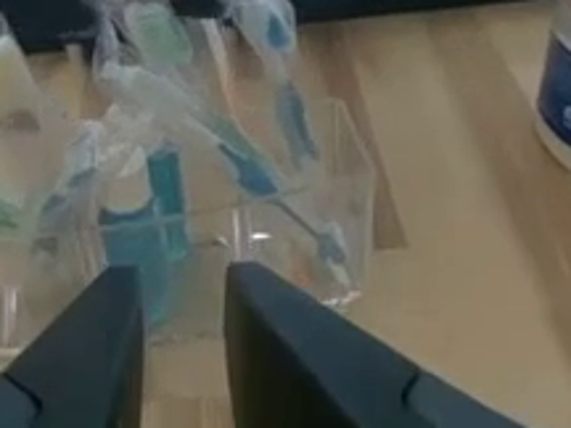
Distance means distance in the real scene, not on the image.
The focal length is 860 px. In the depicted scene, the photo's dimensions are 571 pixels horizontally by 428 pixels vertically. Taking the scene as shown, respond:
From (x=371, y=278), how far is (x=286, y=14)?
0.177 metres

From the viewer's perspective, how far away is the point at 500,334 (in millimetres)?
406

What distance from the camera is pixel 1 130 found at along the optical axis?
0.288 metres

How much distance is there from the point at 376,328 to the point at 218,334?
71mm

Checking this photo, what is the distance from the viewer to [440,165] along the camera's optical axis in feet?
1.604

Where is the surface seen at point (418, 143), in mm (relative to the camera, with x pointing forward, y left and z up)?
(501, -72, 40)

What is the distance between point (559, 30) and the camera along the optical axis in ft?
1.465

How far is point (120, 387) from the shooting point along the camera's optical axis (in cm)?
7.2

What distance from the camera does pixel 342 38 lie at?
583 millimetres

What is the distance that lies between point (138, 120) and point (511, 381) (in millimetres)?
200

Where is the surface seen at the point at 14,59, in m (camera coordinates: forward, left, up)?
(0.261, 0.086, 0.049)

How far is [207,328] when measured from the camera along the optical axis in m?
0.407

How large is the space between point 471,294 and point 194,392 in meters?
0.136

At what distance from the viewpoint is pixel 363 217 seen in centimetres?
45.5

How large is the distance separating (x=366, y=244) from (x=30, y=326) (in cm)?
17.0

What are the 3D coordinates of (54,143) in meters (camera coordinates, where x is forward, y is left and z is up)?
(0.295, 0.082, 0.025)

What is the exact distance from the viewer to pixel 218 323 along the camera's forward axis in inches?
16.14
